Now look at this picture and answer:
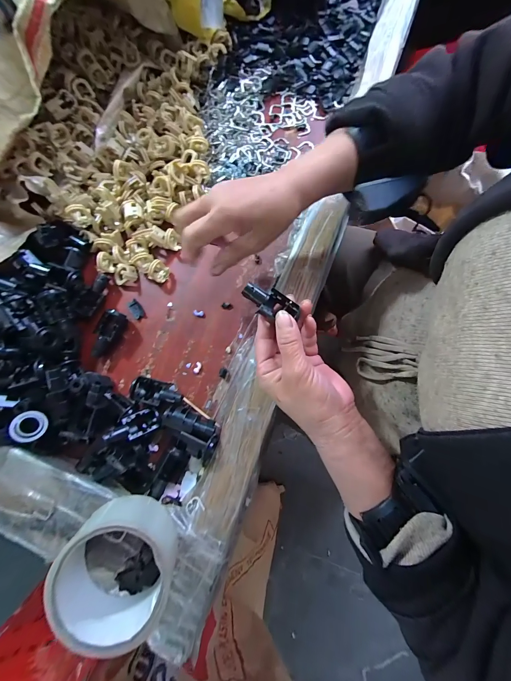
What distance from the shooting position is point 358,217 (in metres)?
0.249

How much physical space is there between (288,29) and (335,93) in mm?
129

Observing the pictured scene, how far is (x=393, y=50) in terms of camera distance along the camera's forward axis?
36.6 centimetres

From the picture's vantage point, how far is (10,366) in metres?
0.288

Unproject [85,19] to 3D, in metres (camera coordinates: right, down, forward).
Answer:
(-0.217, -0.410, 0.337)

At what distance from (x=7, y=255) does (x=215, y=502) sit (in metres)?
0.355

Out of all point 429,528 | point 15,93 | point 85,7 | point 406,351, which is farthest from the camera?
point 85,7

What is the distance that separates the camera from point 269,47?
0.370 meters

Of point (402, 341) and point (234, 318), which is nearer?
point (402, 341)

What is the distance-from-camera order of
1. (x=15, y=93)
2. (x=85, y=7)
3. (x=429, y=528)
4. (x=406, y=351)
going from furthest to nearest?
(x=85, y=7) → (x=15, y=93) → (x=406, y=351) → (x=429, y=528)

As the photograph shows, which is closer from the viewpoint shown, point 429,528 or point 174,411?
point 429,528

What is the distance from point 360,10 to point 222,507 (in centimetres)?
67.6

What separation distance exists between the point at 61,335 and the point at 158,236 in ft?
0.494

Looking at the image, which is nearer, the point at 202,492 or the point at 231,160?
the point at 202,492

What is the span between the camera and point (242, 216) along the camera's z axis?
8.95 inches

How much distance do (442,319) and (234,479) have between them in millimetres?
225

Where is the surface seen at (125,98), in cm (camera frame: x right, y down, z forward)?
(-17.8, -33.5, 37.1)

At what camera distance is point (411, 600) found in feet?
0.656

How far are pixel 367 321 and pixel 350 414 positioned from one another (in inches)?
5.52

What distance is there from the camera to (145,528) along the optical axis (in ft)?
0.865

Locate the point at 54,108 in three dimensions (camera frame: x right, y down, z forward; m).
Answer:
(-0.254, -0.294, 0.341)

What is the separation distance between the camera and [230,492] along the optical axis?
279 mm

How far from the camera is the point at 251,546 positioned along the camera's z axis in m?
0.779
